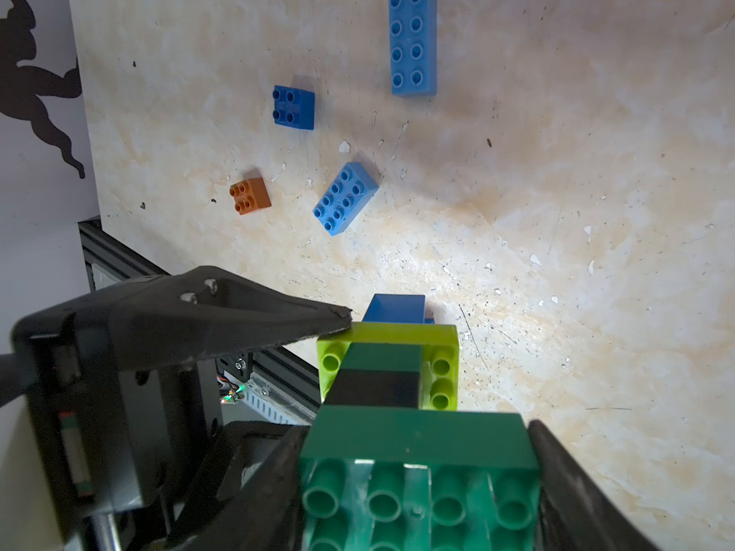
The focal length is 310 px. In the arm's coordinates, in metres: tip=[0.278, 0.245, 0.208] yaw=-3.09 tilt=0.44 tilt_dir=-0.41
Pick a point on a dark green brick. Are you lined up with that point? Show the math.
Dark green brick: at (413, 437)
Going straight down, the gripper lands at: (415, 442)
Gap right in the image ≈ 0.002 m
Gap up in the image ≈ 0.008 m
Image right, in the arm's axes = (cos(yaw), sin(yaw)) = (cos(-3.09), sin(-3.09)) = (-0.999, -0.052)
Image up, in the arm's axes = (-sin(yaw), cos(yaw)) = (0.052, -0.999)
Move = gap right · image right + gap up · image up = 0.002 · (-0.999, -0.052) + 0.008 · (0.052, -0.999) = (-0.002, -0.008) m
Goal = tip + move = (0.278, 0.245) + (-0.002, -0.008) = (0.276, 0.237) m
Distance to move = √((-0.002)² + (-0.008)²) = 0.008 m
Lined up (within 0.02 m)? 0.008 < 0.02, so yes
